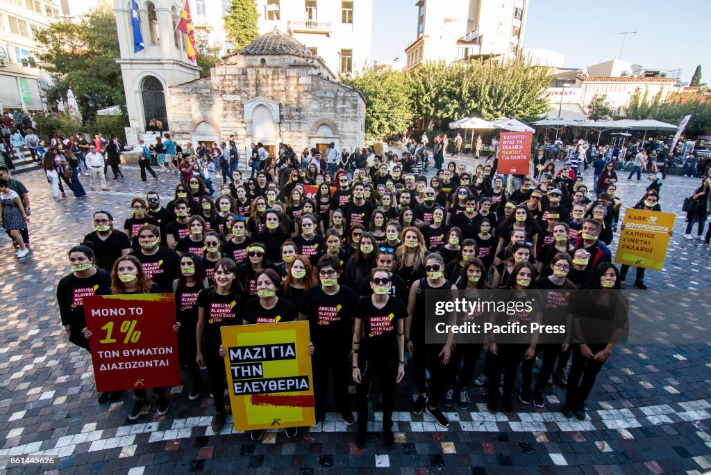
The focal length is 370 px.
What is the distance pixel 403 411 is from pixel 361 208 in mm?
4238

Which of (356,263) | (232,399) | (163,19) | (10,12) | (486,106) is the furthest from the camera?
(10,12)

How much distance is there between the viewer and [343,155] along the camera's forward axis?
1784cm

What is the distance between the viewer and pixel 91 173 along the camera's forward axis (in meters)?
15.2

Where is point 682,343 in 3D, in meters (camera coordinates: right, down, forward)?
(5.42, 1.76, 6.06)

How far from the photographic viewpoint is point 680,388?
16.6 ft

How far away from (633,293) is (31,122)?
34.5 m

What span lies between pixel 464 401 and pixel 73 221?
41.0 ft

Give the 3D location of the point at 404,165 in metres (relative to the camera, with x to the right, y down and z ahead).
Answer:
(2.18, -3.22, 16.31)

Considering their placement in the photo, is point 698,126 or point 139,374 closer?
point 139,374

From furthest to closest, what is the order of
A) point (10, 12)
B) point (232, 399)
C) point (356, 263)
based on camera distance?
point (10, 12) → point (356, 263) → point (232, 399)

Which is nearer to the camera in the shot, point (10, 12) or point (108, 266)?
point (108, 266)

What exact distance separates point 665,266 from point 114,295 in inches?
463

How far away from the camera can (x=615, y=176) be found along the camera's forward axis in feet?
40.9

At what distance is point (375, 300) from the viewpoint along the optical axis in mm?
3877

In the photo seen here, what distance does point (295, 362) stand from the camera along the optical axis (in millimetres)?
3871

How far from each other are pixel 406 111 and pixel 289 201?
2812 cm

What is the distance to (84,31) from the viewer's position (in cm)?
2959

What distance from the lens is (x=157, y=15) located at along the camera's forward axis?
22391 millimetres

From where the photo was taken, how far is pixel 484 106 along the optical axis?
106ft

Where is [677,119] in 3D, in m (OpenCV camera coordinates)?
(31.62, -11.60, 35.91)

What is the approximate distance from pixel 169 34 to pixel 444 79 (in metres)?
22.0

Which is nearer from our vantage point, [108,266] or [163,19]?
[108,266]
